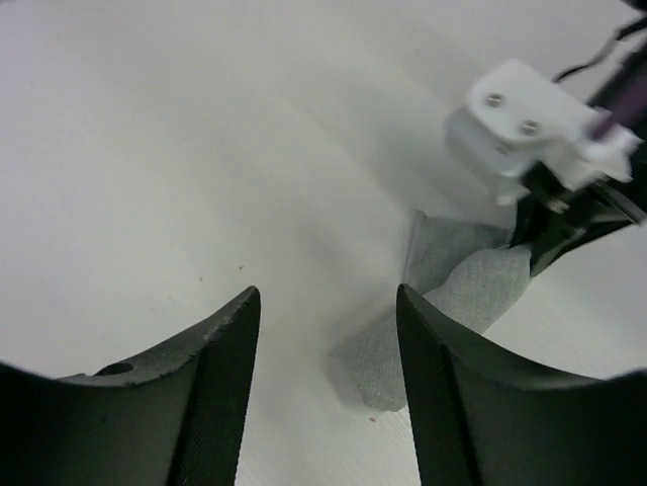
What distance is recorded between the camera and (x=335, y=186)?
1.090ft

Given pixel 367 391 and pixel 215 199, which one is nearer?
pixel 367 391

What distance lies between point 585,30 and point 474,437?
0.555 meters

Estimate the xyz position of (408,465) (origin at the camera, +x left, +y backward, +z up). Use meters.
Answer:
(-0.052, -0.257, -0.144)

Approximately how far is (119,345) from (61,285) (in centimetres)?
6.3

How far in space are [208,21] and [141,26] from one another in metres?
0.066

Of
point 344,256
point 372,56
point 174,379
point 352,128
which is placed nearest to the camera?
point 174,379

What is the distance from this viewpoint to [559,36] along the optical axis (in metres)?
0.450

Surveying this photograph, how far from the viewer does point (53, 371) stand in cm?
24.8

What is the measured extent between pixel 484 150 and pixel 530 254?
14.8 cm

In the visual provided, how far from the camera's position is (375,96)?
1.250ft

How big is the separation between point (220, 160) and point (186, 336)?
25.7 cm

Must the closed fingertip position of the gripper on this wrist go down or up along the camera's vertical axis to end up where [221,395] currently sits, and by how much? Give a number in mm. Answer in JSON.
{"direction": "down", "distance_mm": 19}

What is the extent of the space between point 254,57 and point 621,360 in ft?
1.342

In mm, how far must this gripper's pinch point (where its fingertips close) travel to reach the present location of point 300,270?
149

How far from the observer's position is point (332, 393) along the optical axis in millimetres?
261

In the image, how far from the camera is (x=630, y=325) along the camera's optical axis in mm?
305

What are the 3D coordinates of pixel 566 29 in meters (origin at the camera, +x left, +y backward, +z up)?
(-0.277, -0.456, 0.250)

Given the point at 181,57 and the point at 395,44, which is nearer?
the point at 181,57

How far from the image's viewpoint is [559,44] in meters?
0.444

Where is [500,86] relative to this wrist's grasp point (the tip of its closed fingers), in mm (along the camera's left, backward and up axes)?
(-73, -14, 84)

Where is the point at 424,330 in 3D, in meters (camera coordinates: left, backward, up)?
(-0.025, -0.105, -0.023)

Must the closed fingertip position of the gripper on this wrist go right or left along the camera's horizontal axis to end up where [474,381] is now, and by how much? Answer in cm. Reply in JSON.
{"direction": "right", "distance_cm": 2.7}

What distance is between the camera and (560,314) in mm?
304

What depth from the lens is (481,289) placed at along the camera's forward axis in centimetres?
26.8

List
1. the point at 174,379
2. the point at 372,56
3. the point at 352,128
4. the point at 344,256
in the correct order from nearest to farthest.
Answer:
the point at 174,379 → the point at 344,256 → the point at 352,128 → the point at 372,56

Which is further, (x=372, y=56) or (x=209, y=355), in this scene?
(x=372, y=56)
